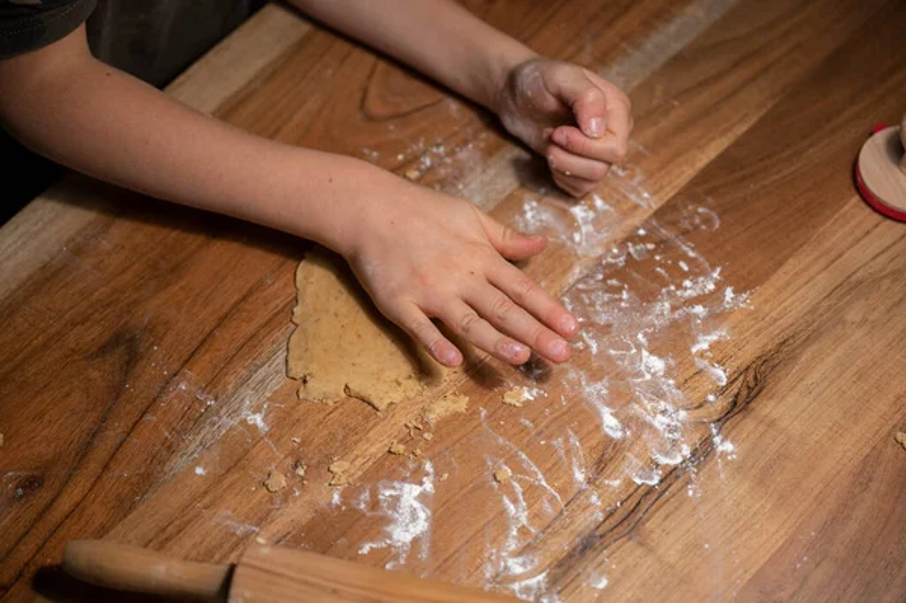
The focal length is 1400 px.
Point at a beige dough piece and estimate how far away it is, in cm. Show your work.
Pixel: (351, 342)
Edges: (296, 271), (403, 399)
Apparent size = √((403 - 296)² + (399 - 271)²) = 167 px
Actual size ≈ 8.8 cm
Depth = focal length × actual size / apparent size = 1400 × 8.8 / 167 = 73.8 cm
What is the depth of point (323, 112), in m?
0.830
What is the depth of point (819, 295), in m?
0.753
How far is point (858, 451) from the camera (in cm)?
70.6
